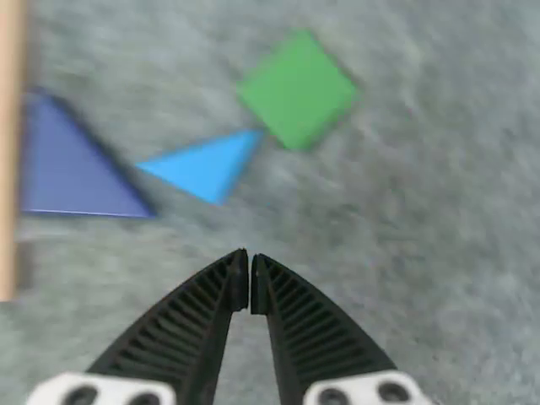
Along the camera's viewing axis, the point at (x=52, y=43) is 14.8cm out.
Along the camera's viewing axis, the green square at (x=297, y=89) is 14.9cm out.
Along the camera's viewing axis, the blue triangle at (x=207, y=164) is 14.9cm out.
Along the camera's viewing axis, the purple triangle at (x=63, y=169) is 14.4cm out.
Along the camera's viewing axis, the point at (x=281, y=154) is 15.6cm out.
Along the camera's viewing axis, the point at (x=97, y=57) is 14.9cm out.
